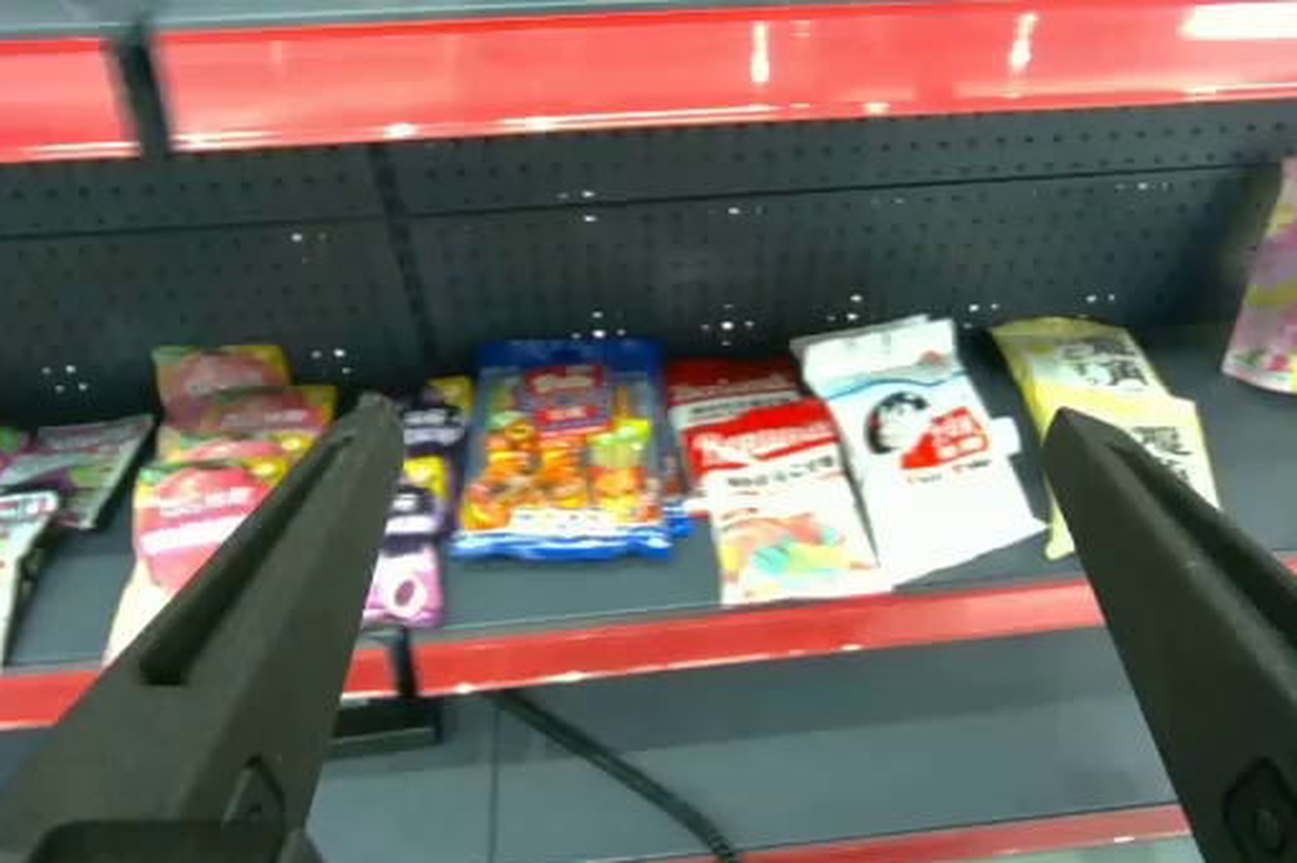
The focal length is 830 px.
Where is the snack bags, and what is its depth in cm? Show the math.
Pixel: (567, 445)
Endpoints: (470, 449), (671, 449)
Span in pixels = 671 - 470 = 201 px
True span: about 16.2 cm
Depth = focal length * true span / span in pixels = 830 * 16.2 / 201 = 66.9 cm
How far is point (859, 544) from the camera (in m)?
0.621
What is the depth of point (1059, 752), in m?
0.936
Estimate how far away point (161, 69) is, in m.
0.300
